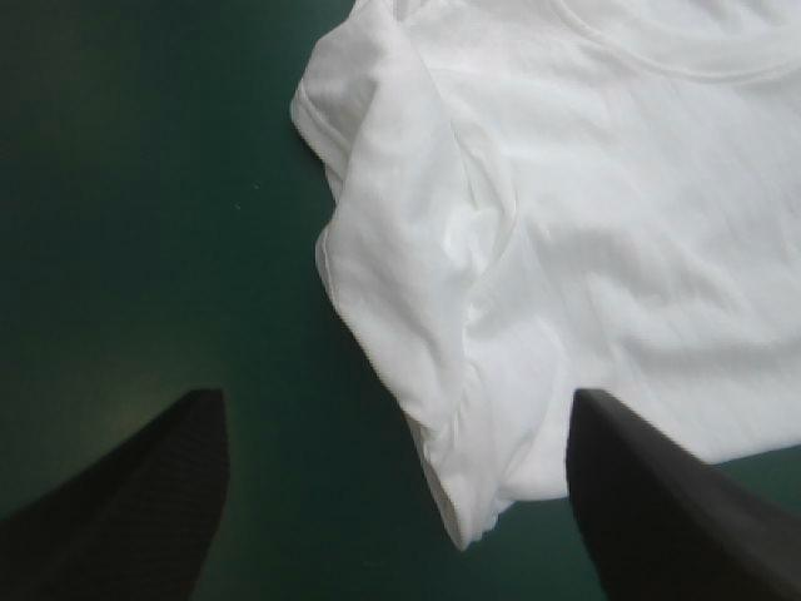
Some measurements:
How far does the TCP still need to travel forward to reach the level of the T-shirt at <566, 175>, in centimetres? 20.1 cm or so.
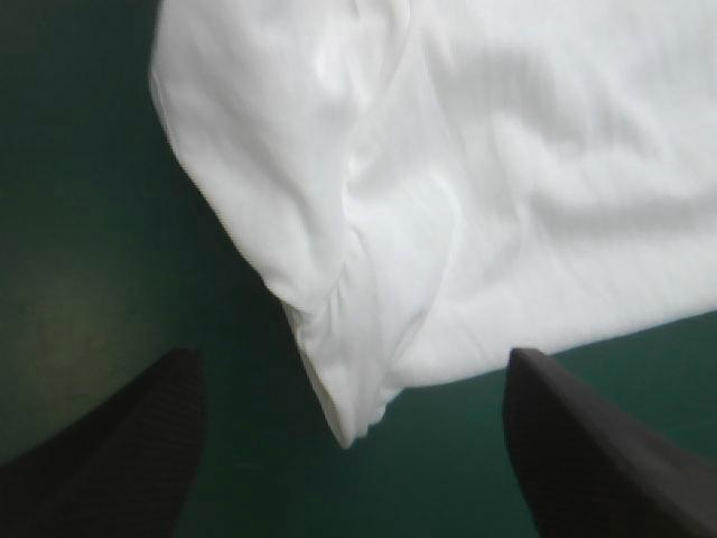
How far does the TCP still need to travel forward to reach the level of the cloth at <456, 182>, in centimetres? 11.9 cm or so.
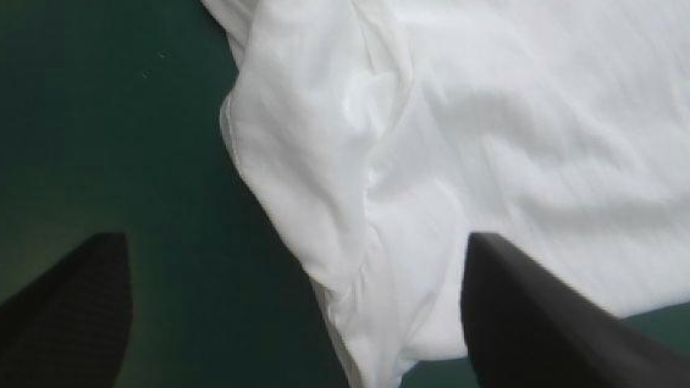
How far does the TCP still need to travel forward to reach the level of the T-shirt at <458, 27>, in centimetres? 20.4 cm or so.
